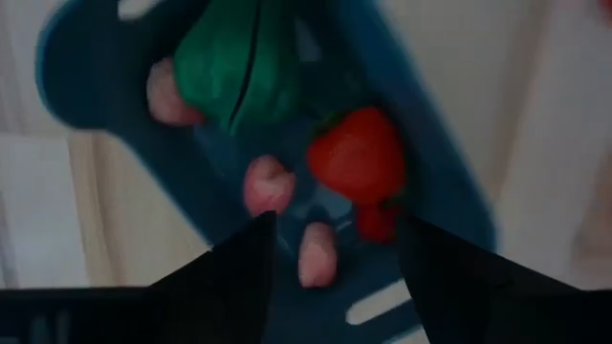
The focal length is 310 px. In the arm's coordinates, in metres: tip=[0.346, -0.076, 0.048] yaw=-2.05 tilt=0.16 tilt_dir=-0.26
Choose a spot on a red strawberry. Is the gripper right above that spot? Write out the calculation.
Red strawberry: pixel (359, 154)
Where the gripper would land: (331, 192)
Gap right in the picture ≈ 0.010 m
Gap up in the picture ≈ 0.024 m
Picture right, in the arm's axes = (cos(yaw), sin(yaw)) = (cos(-2.05), sin(-2.05)) = (-0.461, -0.887)
Picture up, in the arm's axes = (-sin(yaw), cos(yaw)) = (0.887, -0.461)
Move = gap right × picture right + gap up × picture up = 0.010 × (-0.461, -0.887) + 0.024 × (0.887, -0.461) = (0.017, -0.020) m
Goal = tip + move = (0.346, -0.076) + (0.017, -0.020) = (0.363, -0.096) m
Distance to move = √(0.017² + (-0.020)²) = 0.026 m
Lined up (within 0.02 m)? 0.026 ≥ 0.02, so no
